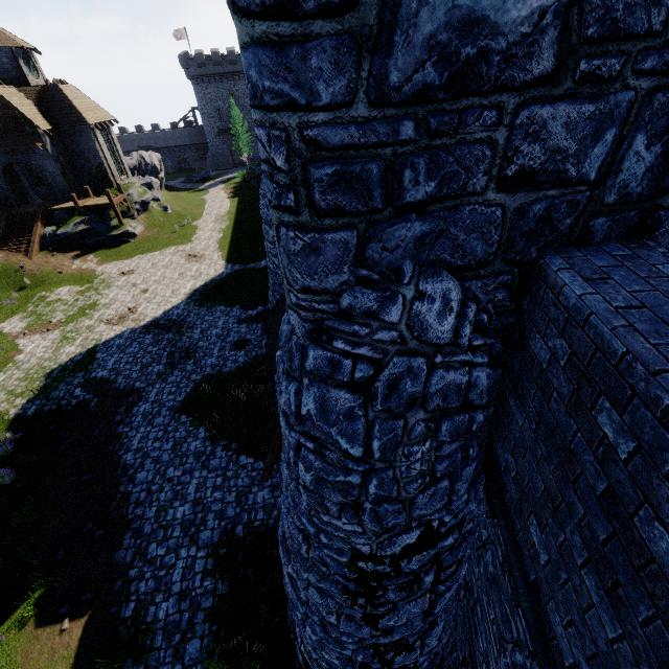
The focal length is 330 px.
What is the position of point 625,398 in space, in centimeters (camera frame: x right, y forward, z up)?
(159, 183, -35)

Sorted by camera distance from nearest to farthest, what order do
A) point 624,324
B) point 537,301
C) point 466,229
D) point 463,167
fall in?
point 624,324 < point 463,167 < point 466,229 < point 537,301

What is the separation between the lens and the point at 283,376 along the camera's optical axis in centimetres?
370

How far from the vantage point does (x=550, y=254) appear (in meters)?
2.76

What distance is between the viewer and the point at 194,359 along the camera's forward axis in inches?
734

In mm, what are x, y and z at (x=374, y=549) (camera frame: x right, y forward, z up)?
(469, 3900, -2505)

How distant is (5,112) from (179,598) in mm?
39439

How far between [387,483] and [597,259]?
2585mm

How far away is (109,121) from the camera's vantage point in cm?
3575

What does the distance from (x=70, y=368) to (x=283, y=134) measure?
21.5 meters

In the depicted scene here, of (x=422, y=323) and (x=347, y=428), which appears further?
(x=347, y=428)

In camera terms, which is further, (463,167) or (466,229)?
(466,229)

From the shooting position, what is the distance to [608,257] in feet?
8.66

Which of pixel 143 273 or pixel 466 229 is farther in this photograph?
pixel 143 273

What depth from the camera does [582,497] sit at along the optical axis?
7.25ft

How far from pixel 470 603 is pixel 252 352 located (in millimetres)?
14792

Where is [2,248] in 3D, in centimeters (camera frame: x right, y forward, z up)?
(-2837, 2859, 737)

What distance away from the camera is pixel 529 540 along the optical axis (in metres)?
2.98

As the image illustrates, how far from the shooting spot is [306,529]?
4.33 metres

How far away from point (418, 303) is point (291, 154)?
4.62 feet

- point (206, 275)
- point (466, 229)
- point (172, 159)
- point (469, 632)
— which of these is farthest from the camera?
point (172, 159)

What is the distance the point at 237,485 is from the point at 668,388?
13.2 m

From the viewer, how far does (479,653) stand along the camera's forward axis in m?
6.04
